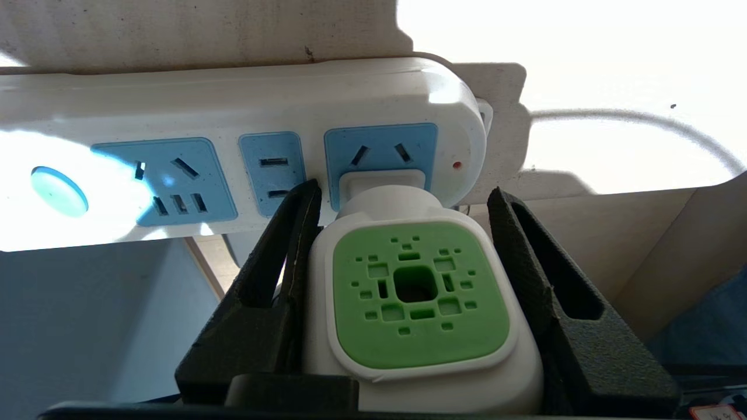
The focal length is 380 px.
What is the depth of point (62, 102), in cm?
11.8
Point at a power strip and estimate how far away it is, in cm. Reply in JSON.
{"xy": [161, 155], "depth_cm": 12.7}
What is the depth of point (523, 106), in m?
0.14
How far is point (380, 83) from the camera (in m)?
0.12
